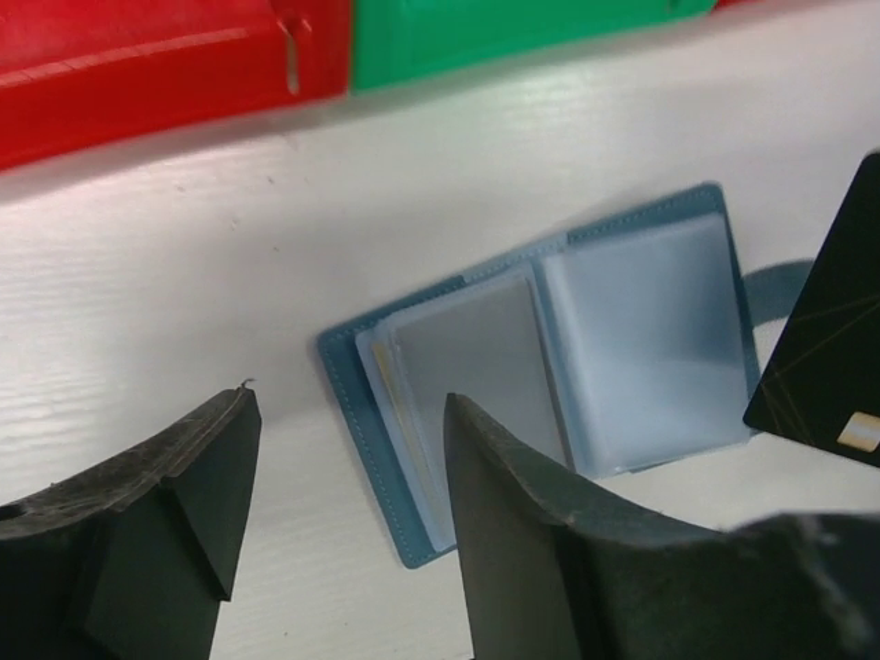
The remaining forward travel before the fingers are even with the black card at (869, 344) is 1.3 in.
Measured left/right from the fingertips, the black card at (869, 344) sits 6.3 in to the right.
